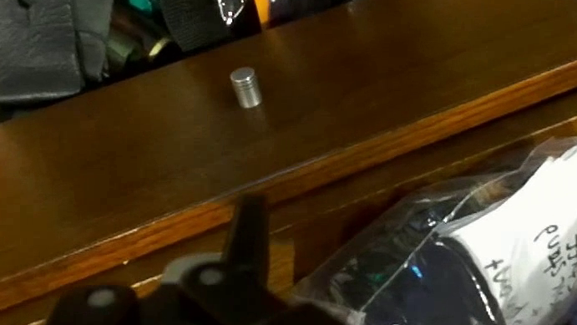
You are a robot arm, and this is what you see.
The camera depth at the point at column 397, row 300 is 8.5 inches.
In terms of distance to the camera, between the point at column 432, row 315 and the point at column 46, row 184 the larger belongs to the point at column 46, row 184.
The point at column 159, row 320 appears at a camera distance of 4.5 inches.
Measured from the camera, the farther of the point at column 330, row 246 and the point at column 139, row 23 is the point at column 139, row 23.
